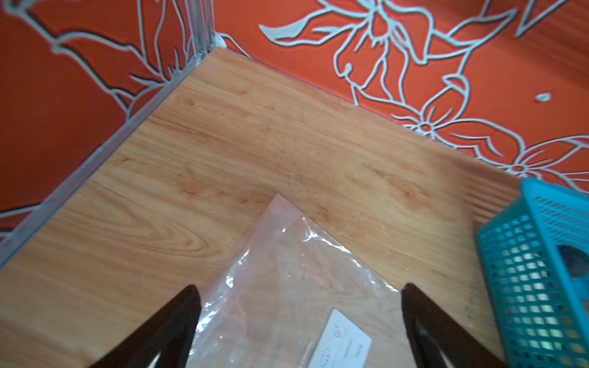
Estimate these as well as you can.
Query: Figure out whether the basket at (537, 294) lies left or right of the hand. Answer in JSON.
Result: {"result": "right"}
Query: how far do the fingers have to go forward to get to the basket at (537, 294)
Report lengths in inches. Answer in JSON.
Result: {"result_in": 3.7}
